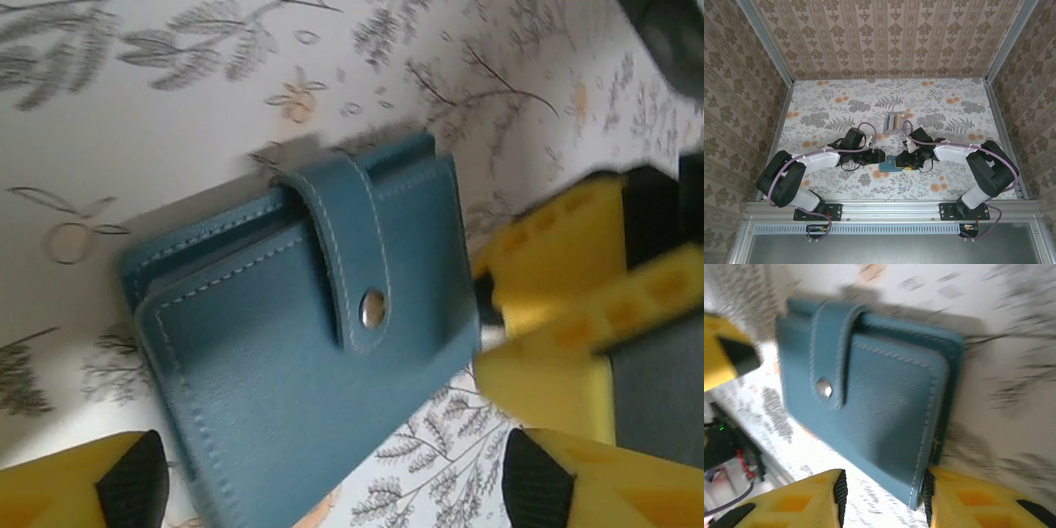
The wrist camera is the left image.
What's the along-axis gap between the gripper tips and the wallet at x=306, y=339? Reply in plain English. In the gripper's forward direction, the gap from the tips to the wallet at x=306, y=339 measures 1.4 inches.
